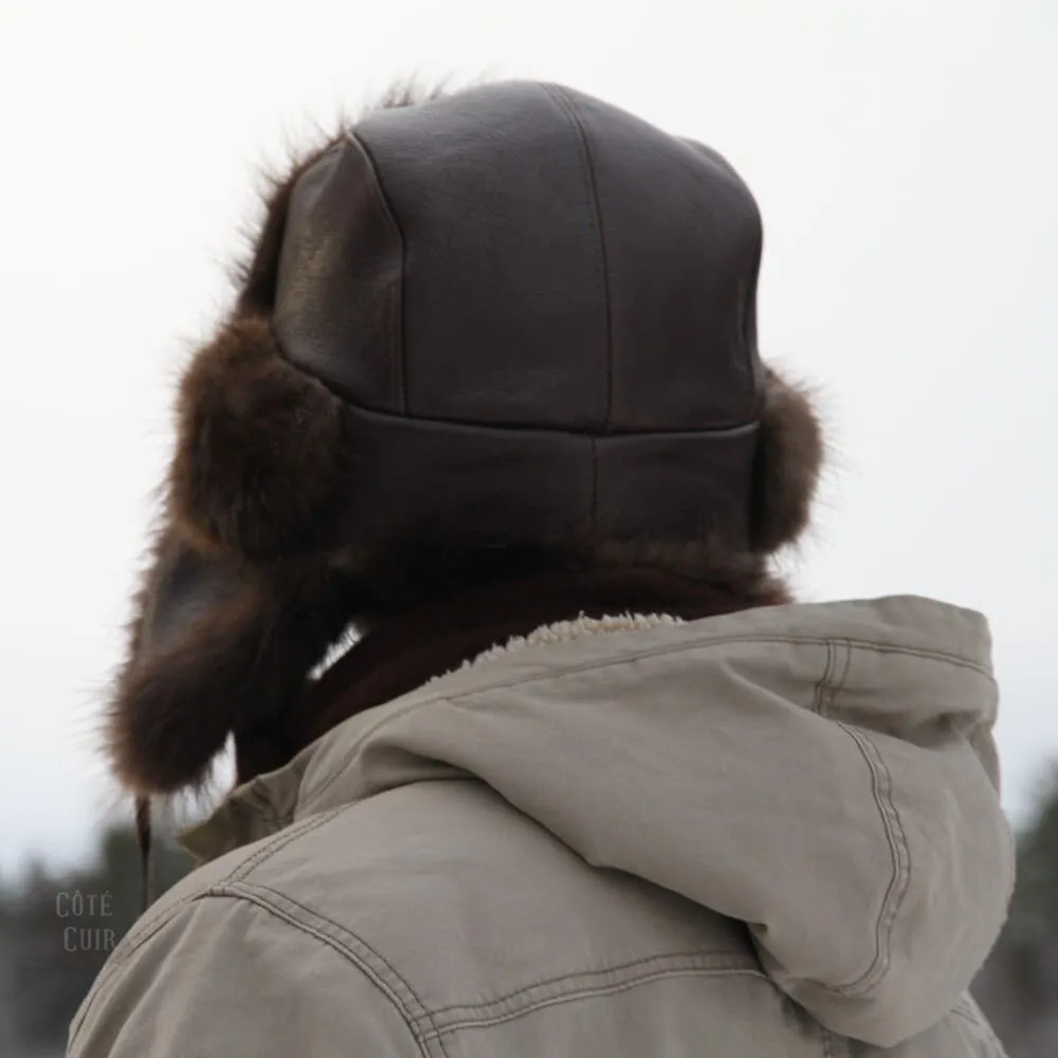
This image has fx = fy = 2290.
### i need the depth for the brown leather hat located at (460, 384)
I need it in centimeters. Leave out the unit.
104.4

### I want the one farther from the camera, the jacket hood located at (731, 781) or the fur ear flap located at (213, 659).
fur ear flap

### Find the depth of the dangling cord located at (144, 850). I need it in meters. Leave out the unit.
1.211

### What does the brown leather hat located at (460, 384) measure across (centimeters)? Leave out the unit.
22.2

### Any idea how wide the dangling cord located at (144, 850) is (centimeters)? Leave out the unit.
0.5

